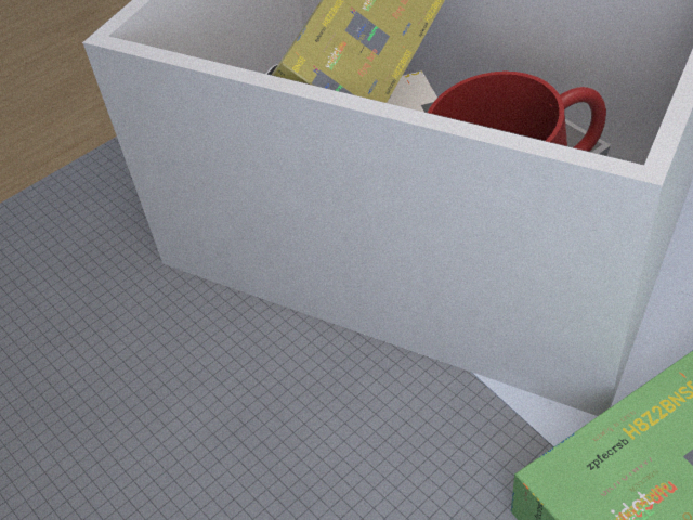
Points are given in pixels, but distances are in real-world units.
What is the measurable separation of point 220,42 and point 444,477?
0.38 metres

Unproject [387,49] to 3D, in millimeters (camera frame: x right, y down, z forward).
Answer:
(26, -136, 566)

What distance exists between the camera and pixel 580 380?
1.932 feet

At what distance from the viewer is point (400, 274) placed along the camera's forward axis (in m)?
0.60

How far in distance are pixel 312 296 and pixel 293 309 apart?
0.107 ft

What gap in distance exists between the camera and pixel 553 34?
2.301 feet

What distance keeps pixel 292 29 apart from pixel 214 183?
24.1 cm

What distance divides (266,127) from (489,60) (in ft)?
0.90

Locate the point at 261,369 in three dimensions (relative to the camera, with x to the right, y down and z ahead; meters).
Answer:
(-0.064, 0.083, 0.663)

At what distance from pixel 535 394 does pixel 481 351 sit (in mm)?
51

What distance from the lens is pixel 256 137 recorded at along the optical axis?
56.9cm

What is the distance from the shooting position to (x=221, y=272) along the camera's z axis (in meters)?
0.71

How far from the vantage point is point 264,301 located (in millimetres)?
709

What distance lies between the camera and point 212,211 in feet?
2.15

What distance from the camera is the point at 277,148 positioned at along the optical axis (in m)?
0.57

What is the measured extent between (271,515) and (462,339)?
178mm

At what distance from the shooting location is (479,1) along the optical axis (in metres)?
0.71

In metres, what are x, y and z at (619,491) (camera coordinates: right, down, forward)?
(0.161, 0.137, 0.515)
